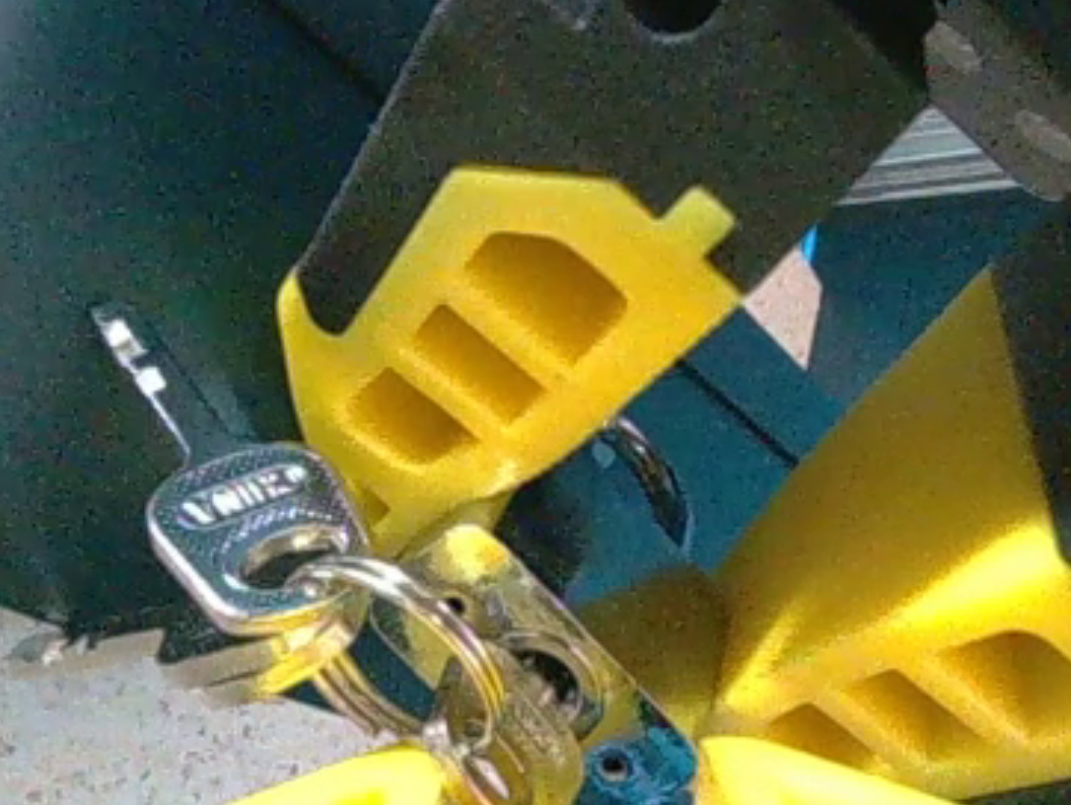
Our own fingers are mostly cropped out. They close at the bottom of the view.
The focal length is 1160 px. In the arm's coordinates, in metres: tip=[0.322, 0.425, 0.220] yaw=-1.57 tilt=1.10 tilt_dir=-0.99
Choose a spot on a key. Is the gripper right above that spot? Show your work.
Key: pixel (249, 510)
Going straight down, the gripper lands at: (547, 785)
Error right in the image ≈ -0.013 m
Error up in the image ≈ 0.023 m
Image right, in the arm's axes = (cos(yaw), sin(yaw)) = (cos(-1.57), sin(-1.57)) = (0.001, -1.000)
Image up, in the arm's axes = (-sin(yaw), cos(yaw)) = (1.000, 0.001)
Move = error right × image right + error up × image up = -0.013 × (0.001, -1.000) + 0.023 × (1.000, 0.001) = (0.023, 0.013) m
New position = tip + move = (0.322, 0.425) + (0.023, 0.013) = (0.345, 0.438) m
Length of the move = √(0.023² + 0.013²) = 0.026 m
Lined up (within 0.02 m)? 0.026 ≥ 0.02, so no
